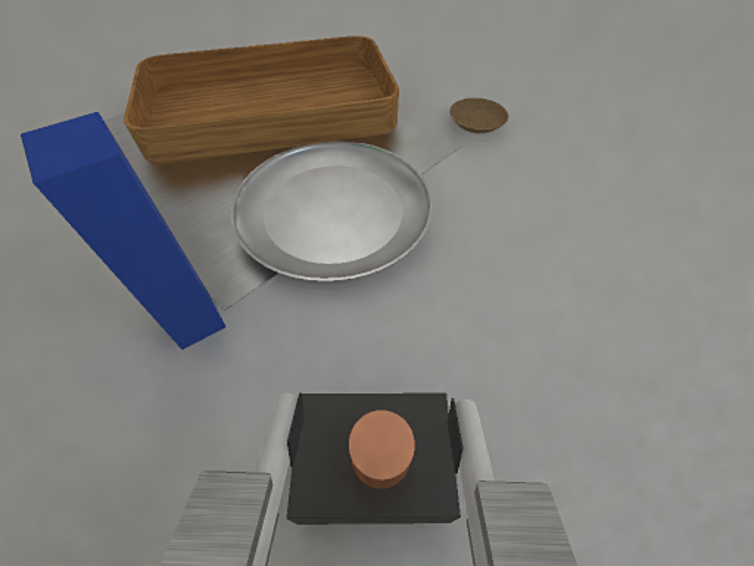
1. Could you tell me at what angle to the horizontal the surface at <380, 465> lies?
about 0°
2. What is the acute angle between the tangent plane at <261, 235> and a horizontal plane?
about 14°
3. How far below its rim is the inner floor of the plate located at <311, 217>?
about 1.0 centimeters
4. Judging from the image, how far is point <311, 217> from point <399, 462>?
about 20.9 centimeters
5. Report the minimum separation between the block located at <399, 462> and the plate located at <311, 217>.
about 8.5 centimeters
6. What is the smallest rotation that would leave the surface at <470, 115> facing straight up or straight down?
about 2°
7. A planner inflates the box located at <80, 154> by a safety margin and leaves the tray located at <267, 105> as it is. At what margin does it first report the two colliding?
about 15.5 centimeters
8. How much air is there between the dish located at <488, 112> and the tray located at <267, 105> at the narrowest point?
about 5.3 centimeters
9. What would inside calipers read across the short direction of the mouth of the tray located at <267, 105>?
about 13.1 centimeters
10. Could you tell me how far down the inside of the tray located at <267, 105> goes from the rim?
about 3.2 centimeters
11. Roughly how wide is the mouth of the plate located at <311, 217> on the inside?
about 15.6 centimeters
